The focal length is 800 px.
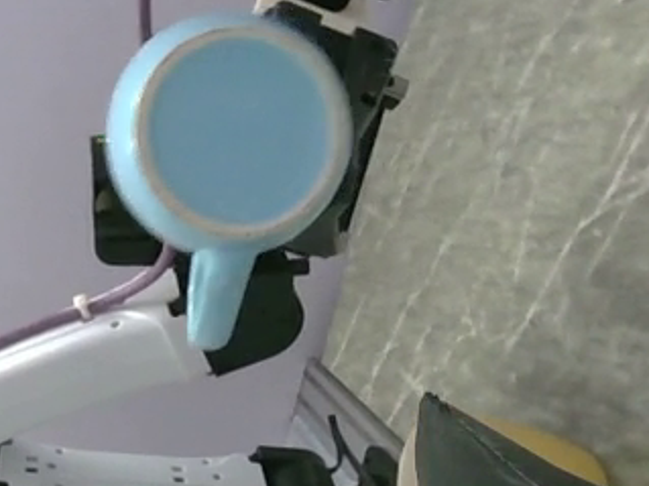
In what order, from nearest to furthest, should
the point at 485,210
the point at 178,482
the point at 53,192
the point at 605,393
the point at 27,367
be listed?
the point at 27,367
the point at 605,393
the point at 178,482
the point at 485,210
the point at 53,192

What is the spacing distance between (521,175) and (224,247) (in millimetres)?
445

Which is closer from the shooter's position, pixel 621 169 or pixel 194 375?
pixel 194 375

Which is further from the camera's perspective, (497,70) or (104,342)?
(497,70)

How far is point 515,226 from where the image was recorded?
2.041 feet

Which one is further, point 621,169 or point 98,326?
point 621,169

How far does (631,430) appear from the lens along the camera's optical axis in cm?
48.3

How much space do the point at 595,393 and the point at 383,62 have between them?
272mm

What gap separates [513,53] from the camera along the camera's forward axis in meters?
0.671

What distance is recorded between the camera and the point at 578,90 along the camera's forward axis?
0.588 meters

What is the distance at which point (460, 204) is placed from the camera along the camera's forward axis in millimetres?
697

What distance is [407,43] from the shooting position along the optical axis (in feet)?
2.776

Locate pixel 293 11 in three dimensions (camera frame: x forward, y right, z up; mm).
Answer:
(353, -14, 99)

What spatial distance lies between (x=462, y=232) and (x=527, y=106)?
0.112 metres

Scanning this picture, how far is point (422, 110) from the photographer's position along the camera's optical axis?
0.790m

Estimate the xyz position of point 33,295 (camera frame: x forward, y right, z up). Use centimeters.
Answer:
(79.3, -30.0, -5.4)

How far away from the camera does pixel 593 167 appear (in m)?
0.561

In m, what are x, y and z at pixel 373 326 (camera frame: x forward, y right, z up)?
(0.801, 0.046, -0.083)

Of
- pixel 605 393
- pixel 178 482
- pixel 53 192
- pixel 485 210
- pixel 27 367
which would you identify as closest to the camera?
pixel 27 367

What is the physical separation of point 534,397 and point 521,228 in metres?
0.127

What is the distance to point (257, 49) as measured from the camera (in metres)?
0.215

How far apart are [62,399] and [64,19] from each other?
0.438m
